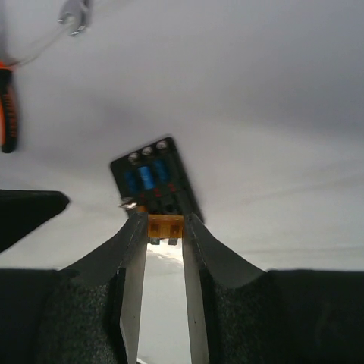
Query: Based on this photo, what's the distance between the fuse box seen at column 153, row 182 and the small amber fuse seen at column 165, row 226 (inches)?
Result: 4.3
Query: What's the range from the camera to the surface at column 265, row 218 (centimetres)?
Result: 24.4
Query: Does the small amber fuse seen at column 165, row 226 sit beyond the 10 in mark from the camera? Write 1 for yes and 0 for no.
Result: 0
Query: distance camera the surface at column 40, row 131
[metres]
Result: 0.312
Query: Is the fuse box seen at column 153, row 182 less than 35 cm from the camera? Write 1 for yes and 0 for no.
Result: 1
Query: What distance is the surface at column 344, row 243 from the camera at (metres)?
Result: 0.226
